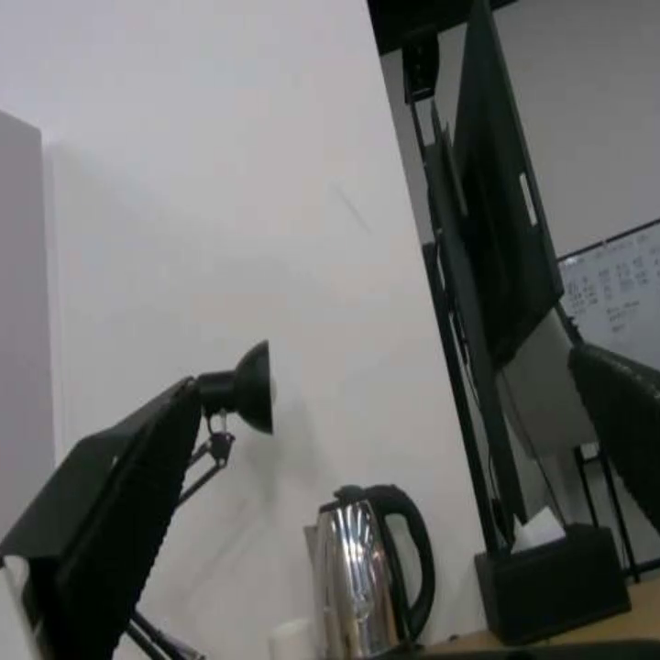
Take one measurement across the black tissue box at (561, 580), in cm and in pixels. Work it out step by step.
True size ≈ 21.4 cm
Endpoints: (484, 605), (619, 562)
Size in the image = √((619 - 484)² + (605 - 562)²) = 142 px
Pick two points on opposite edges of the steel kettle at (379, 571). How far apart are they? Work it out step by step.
True size ≈ 20.5 cm
Endpoints: (314, 574), (434, 569)
Size in the image = √((434 - 314)² + (574 - 569)²) = 120 px
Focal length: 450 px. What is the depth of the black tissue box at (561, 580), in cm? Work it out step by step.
Depth = focal length · true size / size in the image = 450 · 21.4 / 142 = 67.8 cm
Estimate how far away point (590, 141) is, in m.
3.241
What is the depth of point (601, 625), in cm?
66.7
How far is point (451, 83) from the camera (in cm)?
358.3
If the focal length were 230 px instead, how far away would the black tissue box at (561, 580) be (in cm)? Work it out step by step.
Depth = focal length · true size / size in the image = 230 · 21.4 / 142 = 34.7 cm
